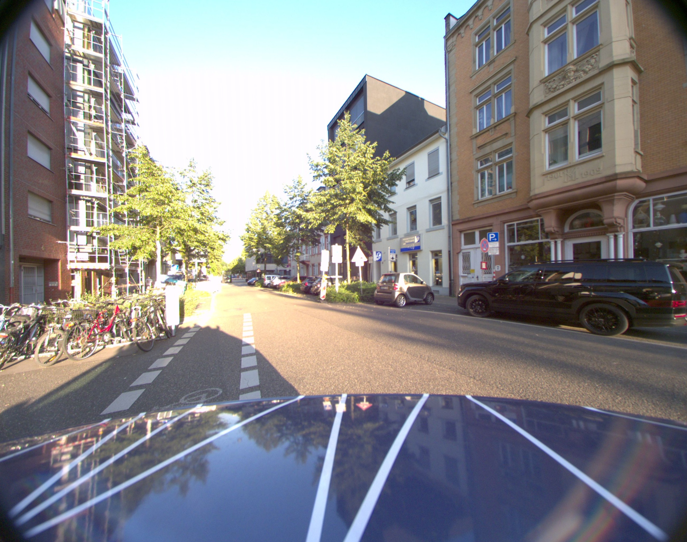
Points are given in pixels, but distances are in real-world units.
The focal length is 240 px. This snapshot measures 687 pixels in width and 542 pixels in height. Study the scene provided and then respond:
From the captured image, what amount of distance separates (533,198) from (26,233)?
71.7 feet

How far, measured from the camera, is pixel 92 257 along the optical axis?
16.5 m

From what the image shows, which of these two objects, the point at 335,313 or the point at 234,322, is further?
the point at 335,313

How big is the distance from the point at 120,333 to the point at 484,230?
597 inches

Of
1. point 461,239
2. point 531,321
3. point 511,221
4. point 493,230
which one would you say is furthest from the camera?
point 461,239

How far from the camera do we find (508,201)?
11678 mm

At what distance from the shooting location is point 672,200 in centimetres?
923

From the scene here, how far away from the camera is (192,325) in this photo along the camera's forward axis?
8.30 meters

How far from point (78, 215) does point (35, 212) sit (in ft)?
7.72

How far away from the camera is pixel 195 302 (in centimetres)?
956

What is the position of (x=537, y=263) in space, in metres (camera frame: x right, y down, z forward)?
(10.91, -0.59, 13.69)

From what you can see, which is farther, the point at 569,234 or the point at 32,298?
the point at 32,298

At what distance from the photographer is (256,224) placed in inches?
1355

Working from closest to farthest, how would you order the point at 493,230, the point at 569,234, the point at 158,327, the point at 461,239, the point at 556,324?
1. the point at 158,327
2. the point at 556,324
3. the point at 569,234
4. the point at 493,230
5. the point at 461,239

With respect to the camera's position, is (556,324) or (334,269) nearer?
(556,324)

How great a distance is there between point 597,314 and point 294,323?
7.77 meters

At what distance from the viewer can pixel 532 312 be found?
21.3 feet

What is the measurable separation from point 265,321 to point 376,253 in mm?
13144

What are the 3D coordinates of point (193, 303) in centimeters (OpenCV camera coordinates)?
(-601, 117, 957)

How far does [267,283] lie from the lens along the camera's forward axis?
32.8 m

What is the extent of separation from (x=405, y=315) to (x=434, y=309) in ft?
8.31

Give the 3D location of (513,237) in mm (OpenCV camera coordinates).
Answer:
(8598, -1833, 12319)

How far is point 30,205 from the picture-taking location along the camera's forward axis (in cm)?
1133
